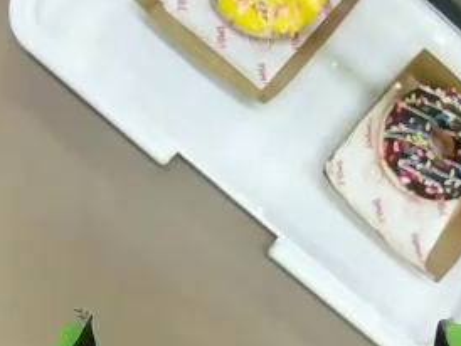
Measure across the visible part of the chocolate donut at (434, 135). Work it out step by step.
Real span ~ 8.8 cm
Opposite edges: (436, 88), (436, 199)
Span in pixels = 199 - 88 = 111 px
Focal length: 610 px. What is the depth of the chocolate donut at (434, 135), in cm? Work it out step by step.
Depth = focal length * real span / span in pixels = 610 * 8.8 / 111 = 48.4 cm
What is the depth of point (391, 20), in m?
0.498
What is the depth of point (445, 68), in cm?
46.7
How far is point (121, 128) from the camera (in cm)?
43.0
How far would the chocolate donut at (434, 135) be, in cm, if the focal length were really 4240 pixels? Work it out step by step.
Depth = focal length * real span / span in pixels = 4240 * 8.8 / 111 = 336.1 cm
